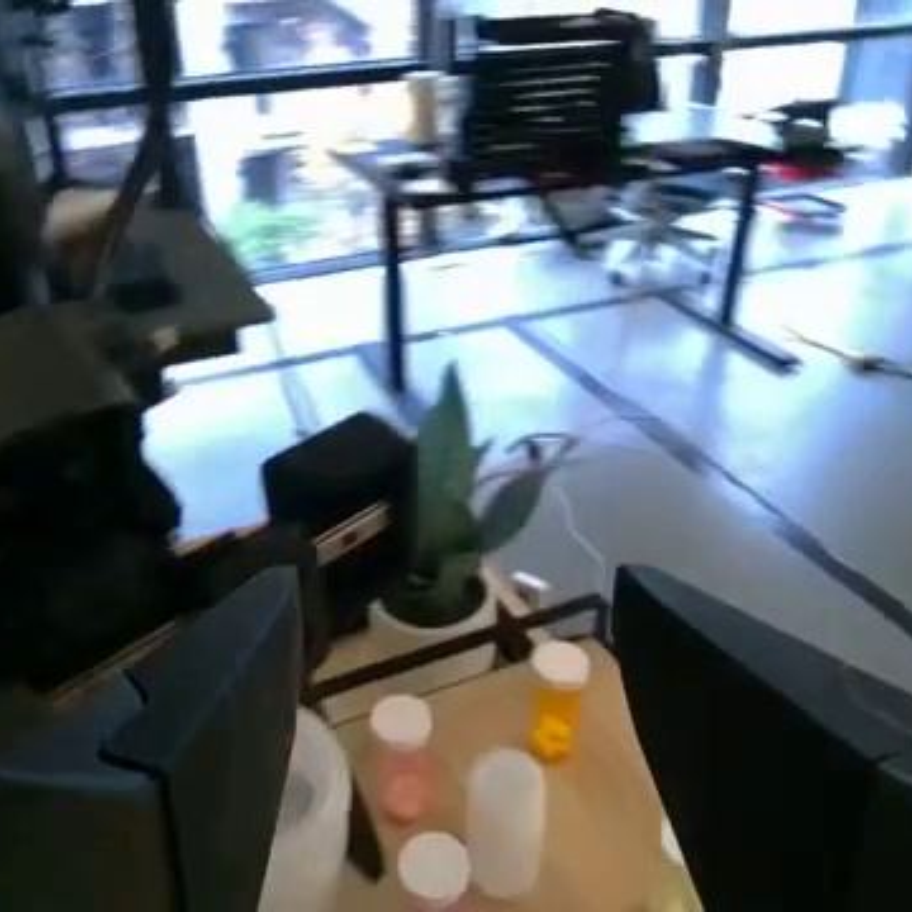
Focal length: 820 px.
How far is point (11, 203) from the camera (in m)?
0.215
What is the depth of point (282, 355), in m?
3.169
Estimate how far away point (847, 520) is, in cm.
224.5
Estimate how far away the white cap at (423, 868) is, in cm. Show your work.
True size ≈ 2.5 cm
Endpoints: (399, 868), (467, 868)
Size in the image = 467 - 399 = 68 px
Depth = focal length × true size / size in the image = 820 × 2.5 / 68 = 30.1 cm
